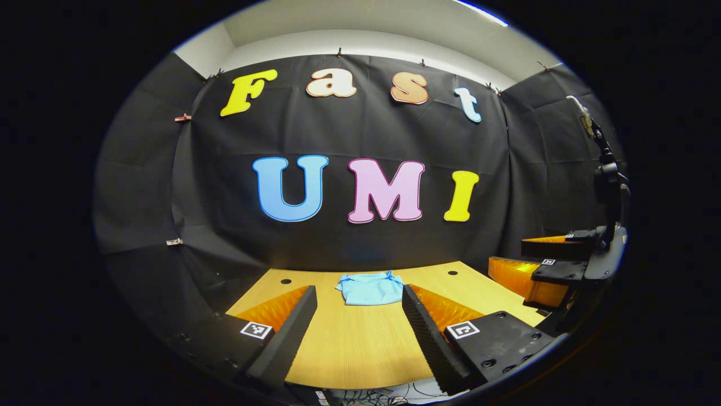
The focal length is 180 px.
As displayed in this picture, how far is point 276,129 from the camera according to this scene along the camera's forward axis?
0.676 metres

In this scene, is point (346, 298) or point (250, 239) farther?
point (250, 239)

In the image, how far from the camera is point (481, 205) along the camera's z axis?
0.853 metres

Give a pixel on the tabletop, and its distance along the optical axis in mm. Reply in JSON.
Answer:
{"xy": [349, 344], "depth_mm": 392}

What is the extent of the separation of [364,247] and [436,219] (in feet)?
1.304

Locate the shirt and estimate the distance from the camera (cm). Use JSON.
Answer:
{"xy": [369, 288], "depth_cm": 72.7}

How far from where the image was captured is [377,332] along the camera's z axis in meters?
0.450

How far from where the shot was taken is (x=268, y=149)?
67.9 cm

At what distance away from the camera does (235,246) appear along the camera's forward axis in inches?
29.01

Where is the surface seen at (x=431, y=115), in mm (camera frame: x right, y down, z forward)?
(368, -533, 759)

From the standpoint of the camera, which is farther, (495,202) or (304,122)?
(495,202)

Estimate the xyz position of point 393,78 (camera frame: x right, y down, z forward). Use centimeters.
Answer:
(18.1, -78.9, 71.8)

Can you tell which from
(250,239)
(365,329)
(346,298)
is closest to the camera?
(365,329)

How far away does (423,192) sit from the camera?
31.77 inches

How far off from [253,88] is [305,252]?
3.389 ft

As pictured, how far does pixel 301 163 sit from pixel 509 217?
3.923 feet

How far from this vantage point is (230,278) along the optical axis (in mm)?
710

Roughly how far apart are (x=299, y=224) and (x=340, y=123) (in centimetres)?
54.3

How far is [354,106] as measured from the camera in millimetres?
715
